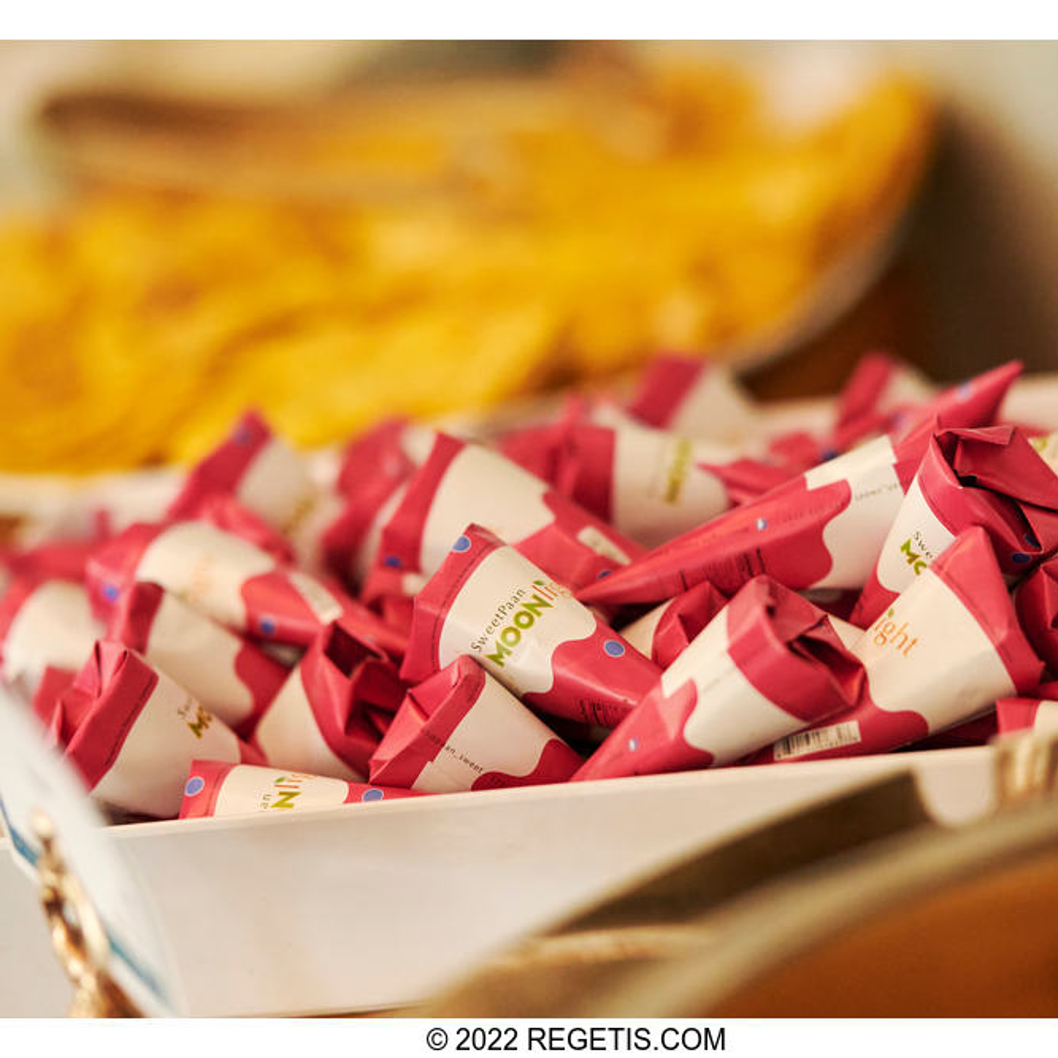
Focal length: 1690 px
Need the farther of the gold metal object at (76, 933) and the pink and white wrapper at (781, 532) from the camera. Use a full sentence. Of the pair the gold metal object at (76, 933) and the pink and white wrapper at (781, 532), the one farther out is the pink and white wrapper.
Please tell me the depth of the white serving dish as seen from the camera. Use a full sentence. Measured from the camera, the white serving dish is 0.334 meters away.
